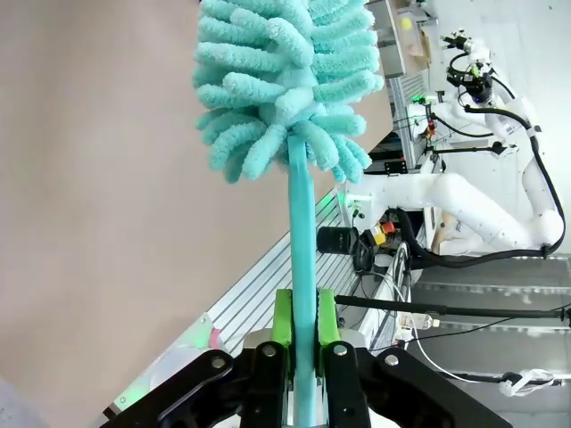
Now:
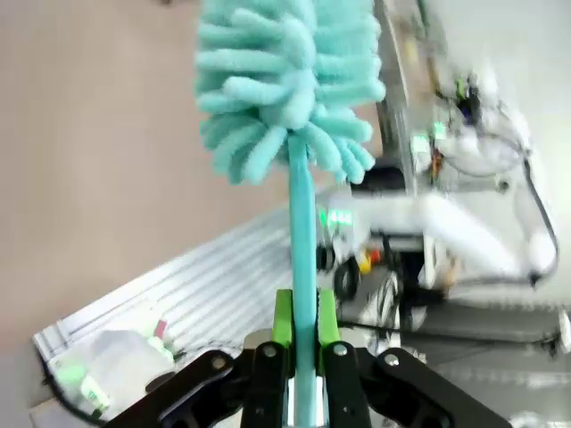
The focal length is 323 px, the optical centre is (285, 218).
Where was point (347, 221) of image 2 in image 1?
[365, 199]
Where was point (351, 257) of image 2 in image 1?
[367, 231]
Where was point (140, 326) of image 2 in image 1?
[196, 339]
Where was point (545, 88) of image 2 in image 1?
[533, 48]
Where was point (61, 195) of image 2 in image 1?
[124, 242]
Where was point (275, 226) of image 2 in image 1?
hidden
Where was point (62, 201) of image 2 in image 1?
[127, 249]
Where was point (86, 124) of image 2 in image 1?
[138, 155]
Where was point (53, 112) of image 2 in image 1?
[98, 148]
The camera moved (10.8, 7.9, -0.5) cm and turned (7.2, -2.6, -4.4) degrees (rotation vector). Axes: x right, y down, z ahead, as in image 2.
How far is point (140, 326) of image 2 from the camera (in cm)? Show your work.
In image 1: (196, 339)
Lens distortion: too large to triangulate
Estimated depth ≈ 52.9 cm
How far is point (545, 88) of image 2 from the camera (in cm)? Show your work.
In image 1: (533, 48)
Lens distortion: too large to triangulate
Estimated depth ≈ 233.4 cm
